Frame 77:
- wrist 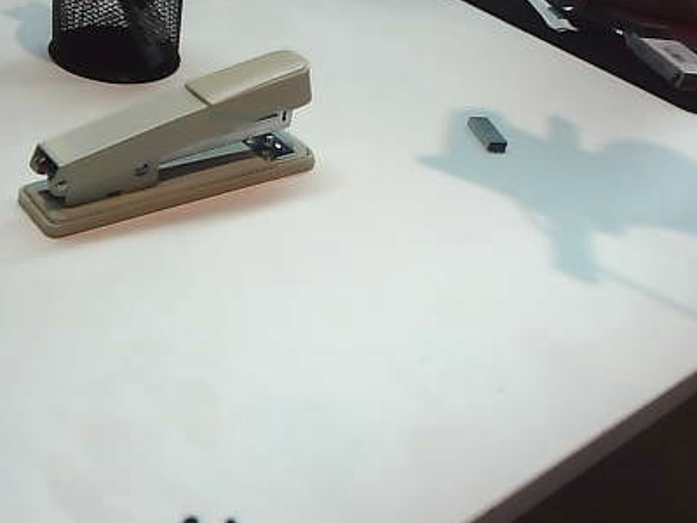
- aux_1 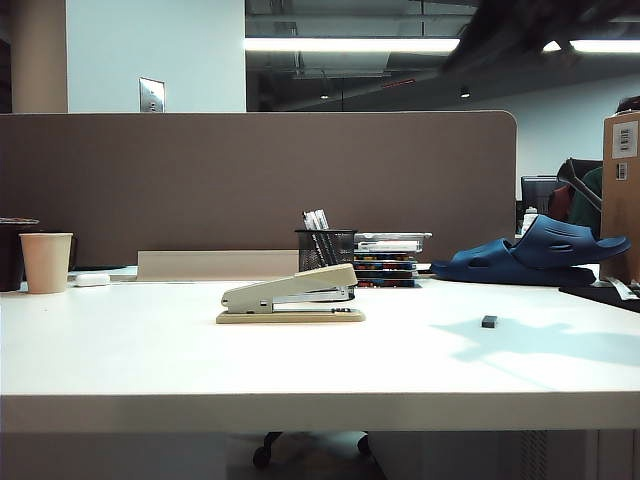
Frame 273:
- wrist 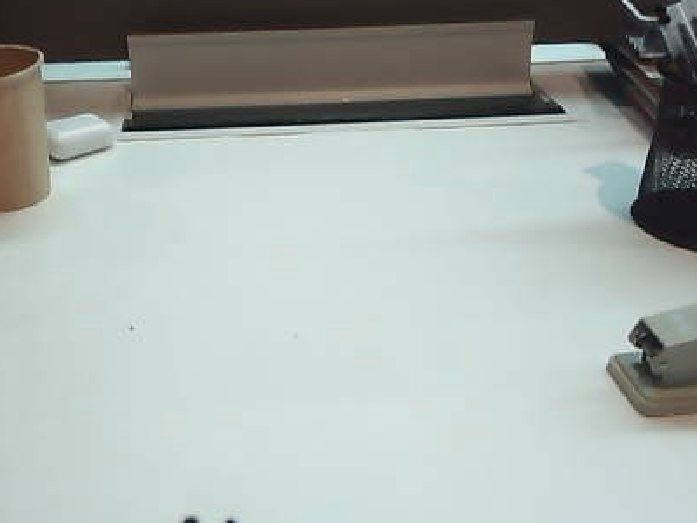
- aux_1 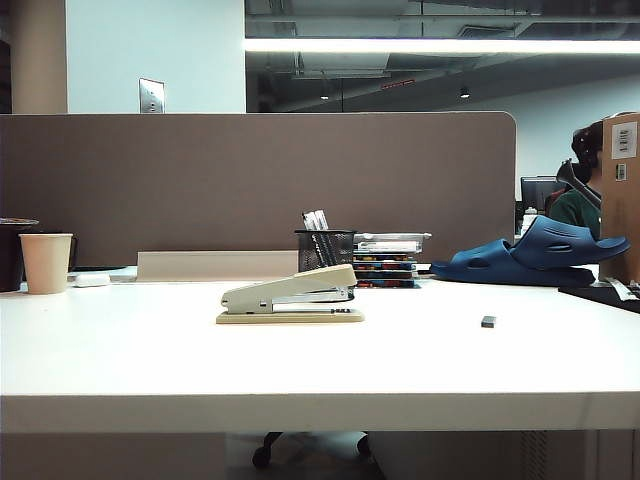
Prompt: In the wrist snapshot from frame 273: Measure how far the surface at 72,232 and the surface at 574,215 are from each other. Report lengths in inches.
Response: As the crow flies, the surface at 72,232 to the surface at 574,215 is 12.7 in.

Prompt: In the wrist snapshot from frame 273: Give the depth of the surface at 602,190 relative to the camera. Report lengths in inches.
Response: Looking through the camera, the surface at 602,190 is about 21.9 in away.

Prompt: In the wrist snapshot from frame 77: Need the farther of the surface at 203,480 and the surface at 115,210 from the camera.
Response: Looking at the surface at 203,480 and the surface at 115,210, the one further back is the surface at 115,210.

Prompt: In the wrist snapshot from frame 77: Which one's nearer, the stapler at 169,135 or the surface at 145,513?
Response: Of the stapler at 169,135 and the surface at 145,513, the lower depth value goes to the surface at 145,513.

